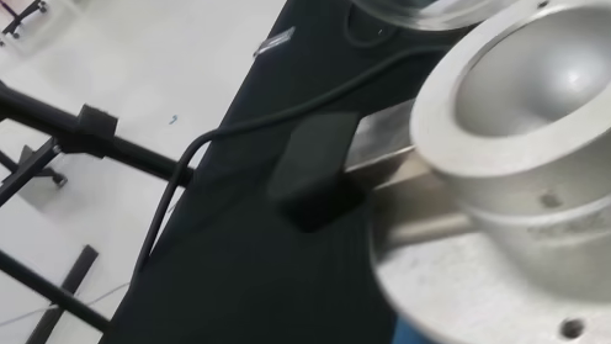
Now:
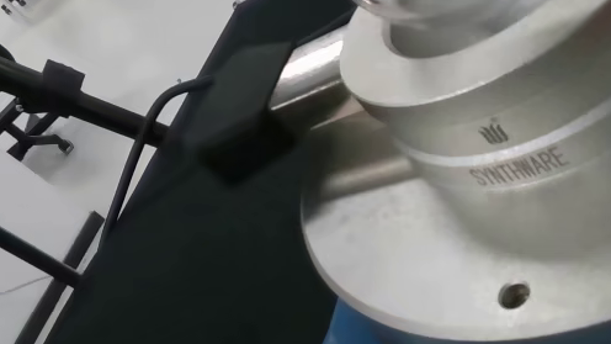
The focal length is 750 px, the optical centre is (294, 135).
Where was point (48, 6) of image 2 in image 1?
[42, 40]
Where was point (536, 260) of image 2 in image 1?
[587, 301]
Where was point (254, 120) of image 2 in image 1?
[332, 178]
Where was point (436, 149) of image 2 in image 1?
[500, 210]
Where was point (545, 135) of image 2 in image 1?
[590, 202]
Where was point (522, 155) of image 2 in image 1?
[574, 218]
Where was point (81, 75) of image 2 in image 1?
[115, 120]
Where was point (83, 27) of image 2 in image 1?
[78, 62]
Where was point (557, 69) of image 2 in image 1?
[604, 152]
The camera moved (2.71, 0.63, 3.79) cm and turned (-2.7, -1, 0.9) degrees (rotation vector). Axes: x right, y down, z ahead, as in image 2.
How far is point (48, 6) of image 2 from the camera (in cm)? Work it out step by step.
In image 1: (42, 40)
Lens distortion: small
Corrected for the turn = (42, 40) rotated by (2.7, 1, -0.9) degrees = (53, 8)
Parallax in x = 53 - 48 = 5 px, too small to triangulate
Depth ≈ 534.3 cm
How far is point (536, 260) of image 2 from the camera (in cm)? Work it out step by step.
In image 1: (587, 301)
Lens distortion: small
Corrected for the turn = (587, 301) rotated by (2.7, 1, -0.9) degrees = (602, 261)
Parallax in x = 602 - 536 = 66 px
Pixels from centre = 602 - 294 = 308 px
Depth = (focal length * move right - pixels from centre * move ahead) / parallax = (750 * 2.71 - 308 * 3.79) / 66 = (2032.5 - 1167.32) / 66 = 865.18 / 66 = 13.1 cm
